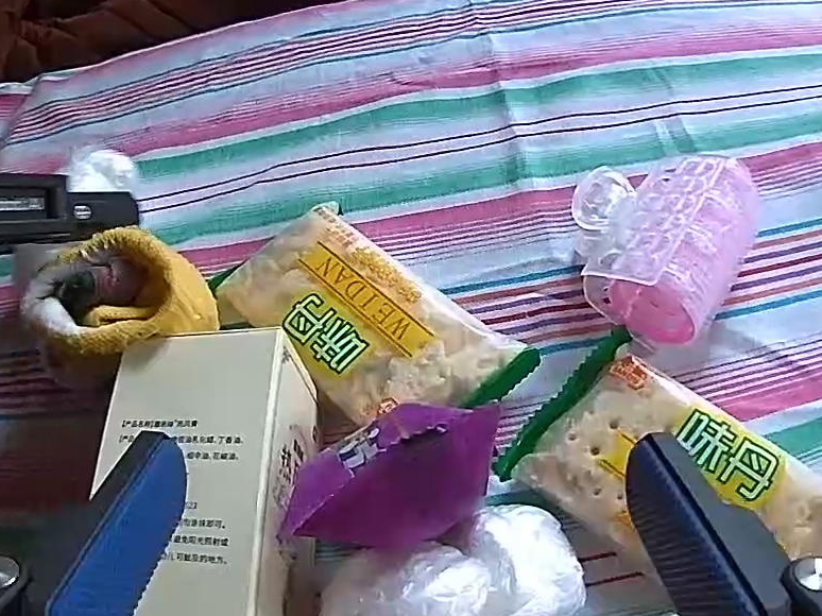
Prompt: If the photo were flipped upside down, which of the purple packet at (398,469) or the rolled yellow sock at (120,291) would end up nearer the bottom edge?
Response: the rolled yellow sock

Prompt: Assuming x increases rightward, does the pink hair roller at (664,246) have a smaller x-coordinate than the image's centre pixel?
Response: no

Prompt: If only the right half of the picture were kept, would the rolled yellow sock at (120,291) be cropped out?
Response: yes

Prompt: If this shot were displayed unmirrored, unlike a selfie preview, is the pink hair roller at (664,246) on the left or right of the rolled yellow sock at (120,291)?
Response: right

